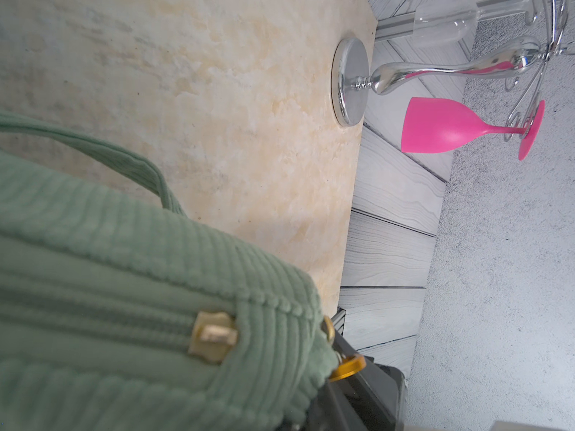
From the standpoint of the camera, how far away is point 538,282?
0.585 meters

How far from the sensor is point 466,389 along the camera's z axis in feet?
2.317

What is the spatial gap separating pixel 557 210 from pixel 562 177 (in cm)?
6.9

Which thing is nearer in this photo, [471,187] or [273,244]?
[273,244]

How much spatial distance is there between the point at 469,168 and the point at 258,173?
600 millimetres

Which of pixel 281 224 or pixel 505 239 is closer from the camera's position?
pixel 281 224

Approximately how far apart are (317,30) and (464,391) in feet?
3.112

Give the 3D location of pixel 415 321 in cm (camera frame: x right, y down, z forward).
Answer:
(41.2, 31.9, 78.6)

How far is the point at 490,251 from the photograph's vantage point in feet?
2.116

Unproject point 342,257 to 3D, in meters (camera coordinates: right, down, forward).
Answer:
(0.150, 0.108, 0.670)

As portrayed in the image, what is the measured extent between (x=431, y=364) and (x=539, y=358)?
0.256 meters

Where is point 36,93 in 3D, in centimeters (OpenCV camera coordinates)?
(-15.7, -7.1, 16.1)

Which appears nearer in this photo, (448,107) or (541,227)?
(448,107)

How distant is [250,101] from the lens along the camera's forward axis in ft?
1.036

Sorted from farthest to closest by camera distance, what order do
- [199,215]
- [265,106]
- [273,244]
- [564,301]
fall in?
[564,301] → [273,244] → [265,106] → [199,215]

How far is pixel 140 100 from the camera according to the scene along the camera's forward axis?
0.690 ft

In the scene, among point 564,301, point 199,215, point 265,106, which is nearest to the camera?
point 199,215

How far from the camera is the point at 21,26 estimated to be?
0.500 feet

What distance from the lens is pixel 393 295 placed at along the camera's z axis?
0.733 metres

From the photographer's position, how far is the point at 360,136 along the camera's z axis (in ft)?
2.048

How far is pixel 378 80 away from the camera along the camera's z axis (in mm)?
466

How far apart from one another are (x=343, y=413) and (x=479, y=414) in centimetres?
95.5

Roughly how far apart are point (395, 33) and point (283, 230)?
1.720 ft
